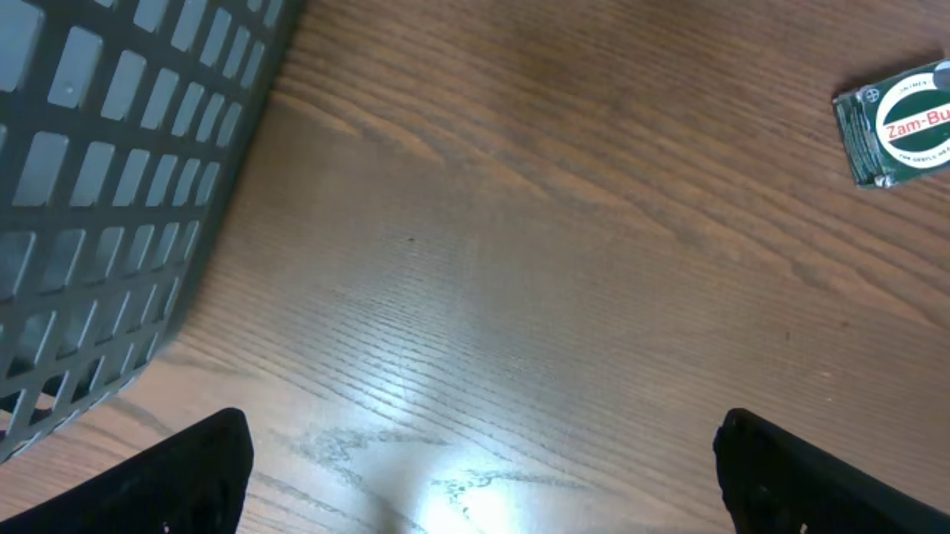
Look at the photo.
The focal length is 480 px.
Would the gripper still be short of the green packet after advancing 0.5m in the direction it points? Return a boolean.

False

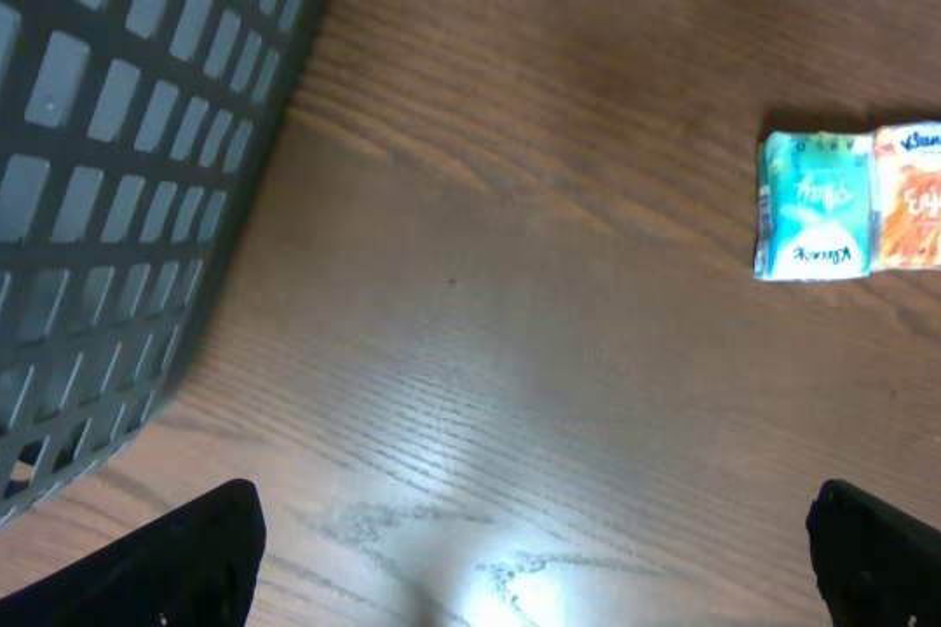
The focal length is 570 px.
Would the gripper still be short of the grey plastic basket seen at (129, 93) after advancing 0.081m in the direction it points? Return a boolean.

True

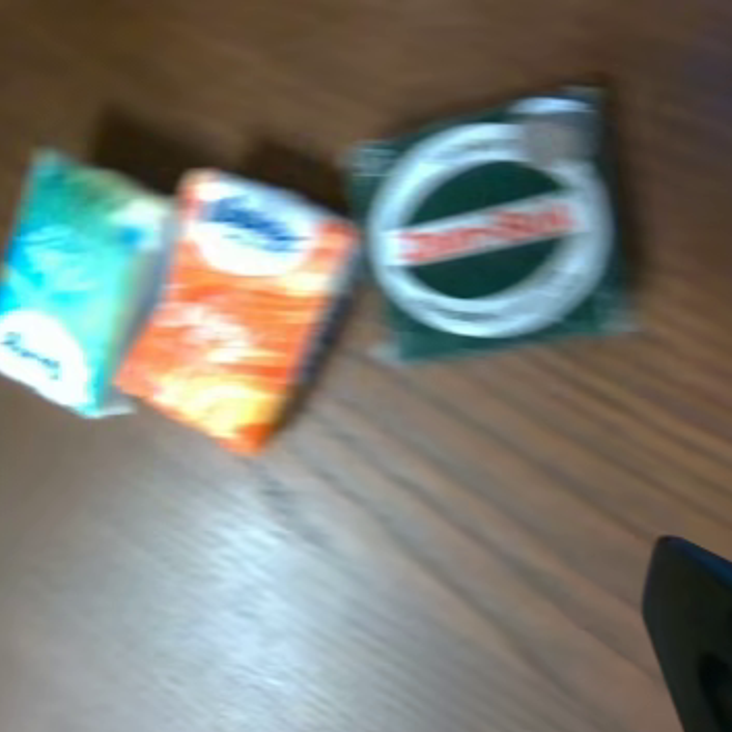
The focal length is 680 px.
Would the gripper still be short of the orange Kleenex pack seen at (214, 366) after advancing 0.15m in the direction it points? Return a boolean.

False

